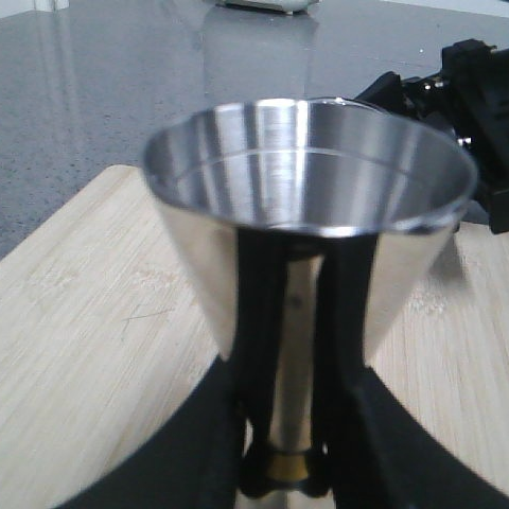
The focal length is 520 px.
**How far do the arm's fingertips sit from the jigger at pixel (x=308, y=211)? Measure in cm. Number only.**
4.4

